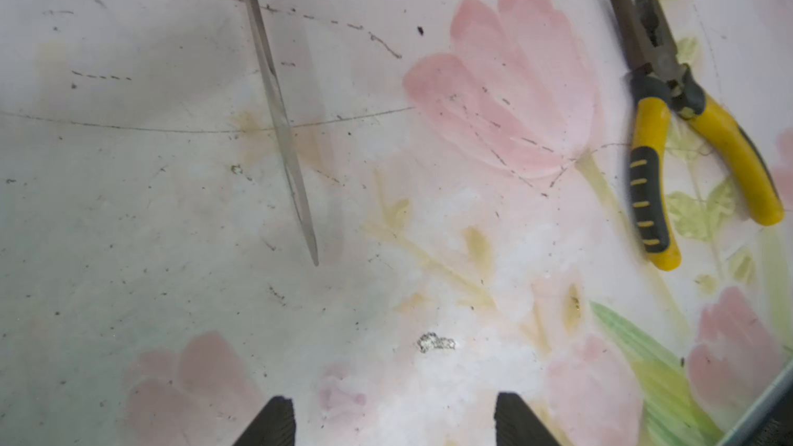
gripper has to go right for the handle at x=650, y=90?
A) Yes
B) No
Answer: A
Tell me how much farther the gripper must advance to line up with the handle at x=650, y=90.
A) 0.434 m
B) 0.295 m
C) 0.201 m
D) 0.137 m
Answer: D
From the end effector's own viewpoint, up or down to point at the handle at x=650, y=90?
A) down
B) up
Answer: B
